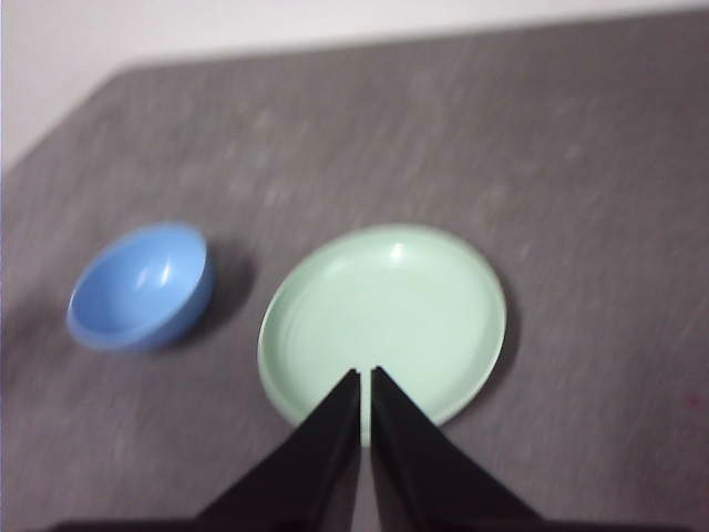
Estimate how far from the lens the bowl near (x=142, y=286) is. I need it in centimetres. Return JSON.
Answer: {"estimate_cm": 51.1}
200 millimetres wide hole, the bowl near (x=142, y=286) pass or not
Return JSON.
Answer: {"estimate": true}
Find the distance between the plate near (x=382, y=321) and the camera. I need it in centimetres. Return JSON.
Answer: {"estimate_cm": 42.4}
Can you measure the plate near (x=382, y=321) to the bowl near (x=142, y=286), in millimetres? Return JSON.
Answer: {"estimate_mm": 258}
